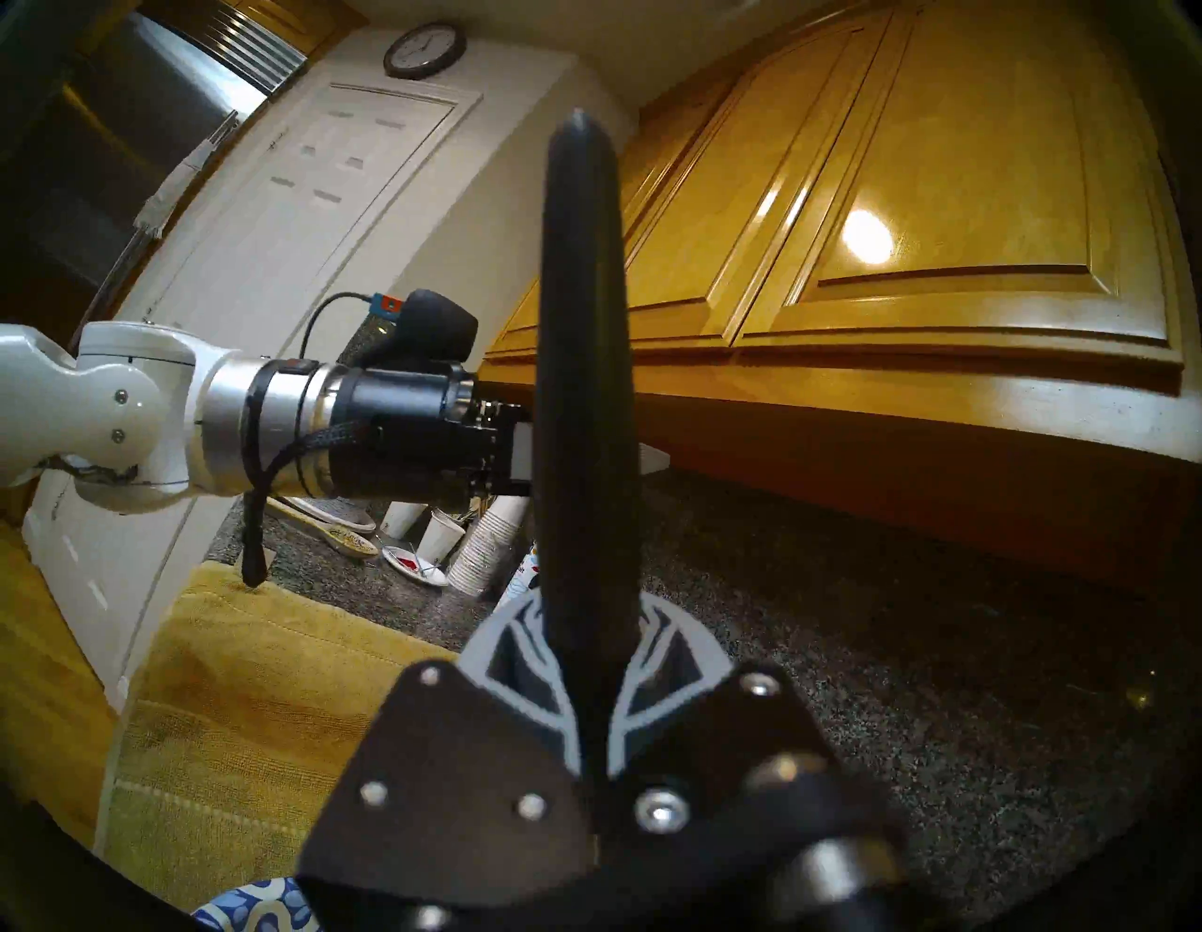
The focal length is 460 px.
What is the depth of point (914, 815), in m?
0.384
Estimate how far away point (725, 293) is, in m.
0.567
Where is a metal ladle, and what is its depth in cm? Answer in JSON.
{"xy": [581, 390], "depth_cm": 8.0}
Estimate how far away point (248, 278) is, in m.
1.192
